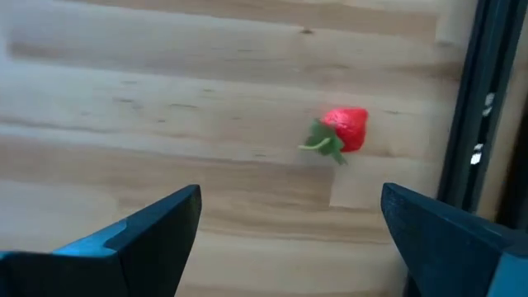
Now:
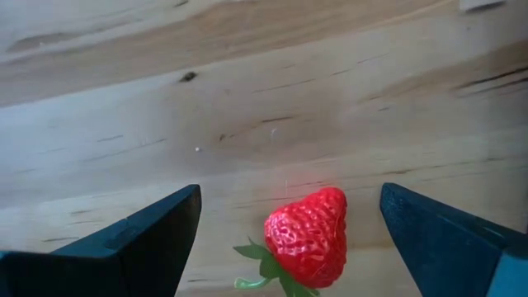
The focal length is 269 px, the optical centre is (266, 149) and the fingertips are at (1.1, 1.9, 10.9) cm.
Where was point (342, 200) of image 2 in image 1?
[366, 116]
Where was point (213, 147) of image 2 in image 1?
[305, 71]
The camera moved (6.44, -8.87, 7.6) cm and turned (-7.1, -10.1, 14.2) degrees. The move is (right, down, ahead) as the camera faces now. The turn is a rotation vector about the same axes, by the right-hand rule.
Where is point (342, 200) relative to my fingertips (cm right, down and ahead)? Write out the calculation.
Match in image 1: (366, 116)
Lens distortion: small
Without the rotation = (366, 116) rotated by (7.1, 10.1, -14.2) degrees = (411, 44)
Disparity in y = 44 − 200 = -156 px
Pixels from centre = 44 − 149 = -105 px
Depth = (focal length × move down − pixels from centre × move ahead) / disparity = (269 × (-8.87) − (-105) × 7.6) / (-156) = (-2386.03 − (-798)) / (-156) = -1588.03 / (-156) = 10.2 cm
Right of the camera = (x − centre x) × depth / focal length = (342 − 266) × 10.2 / 269 = 2.9 cm
Down from the camera = (y − centre y) × depth / focal length = (200 − 149) × 10.2 / 269 = 1.9 cm
Offset = (right, down, depth) − fingertips = (2.9, 1.9, 10.2) − (1.1, 1.9, 10.9) = (1.8, 0.0, -0.7) cm
Between the fingers? yes
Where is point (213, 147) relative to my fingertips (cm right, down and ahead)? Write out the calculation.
Match in image 1: (305, 71)
Lens distortion: small
Without the rotation = (305, 71) rotated by (7.1, 10.1, -14.2) degrees = (331, 16)
Disparity in y = 16 − 147 = -131 px
Pixels from centre = 16 − 149 = -133 px
Depth = (focal length × move down − pixels from centre × move ahead) / disparity = (269 × (-8.87) − (-133) × 7.6) / (-131) = (-2386.03 − (-1010.8)) / (-131) = -1375.23 / (-131) = 10.5 cm
Right of the camera = (x − centre x) × depth / focal length = (213 − 266) × 10.5 / 269 = -2.1 cm
Down from the camera = (y − centre y) × depth / focal length = (147 − 149) × 10.5 / 269 = -0.1 cm
Offset = (right, down, depth) − fingertips = (-2.1, -0.1, 10.5) − (1.1, 1.9, 10.9) = (-3.2, -2.0, -0.4) cm
Between the fingers? no
